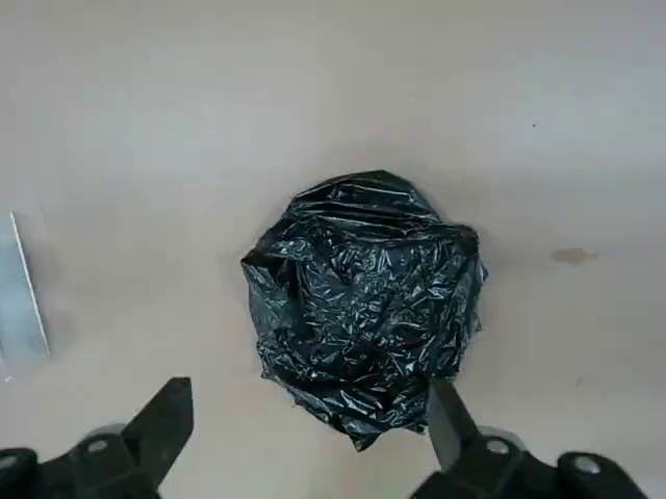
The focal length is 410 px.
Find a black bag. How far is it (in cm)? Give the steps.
Pixel: (364, 283)
Endpoints: (269, 229), (457, 372)
Span in pixels = √((457 − 269)² + (372 − 229)²) = 236 px
True span ≈ 33.1 cm
Distance from the camera = focal length × true span ÷ span in pixels = 410 × 33.1 ÷ 236 = 57.5 cm
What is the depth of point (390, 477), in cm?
67.7
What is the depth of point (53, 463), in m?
0.100
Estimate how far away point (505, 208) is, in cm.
56.7
